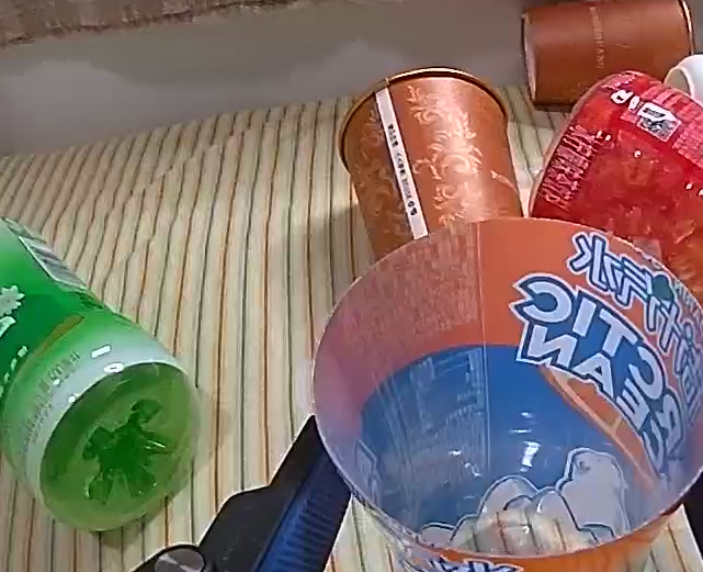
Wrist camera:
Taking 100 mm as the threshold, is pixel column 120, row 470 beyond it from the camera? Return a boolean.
true
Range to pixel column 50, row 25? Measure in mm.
312 mm
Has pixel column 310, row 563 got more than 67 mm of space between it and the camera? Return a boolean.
true
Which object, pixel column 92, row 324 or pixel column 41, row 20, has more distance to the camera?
pixel column 41, row 20
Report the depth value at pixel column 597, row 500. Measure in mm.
128 mm
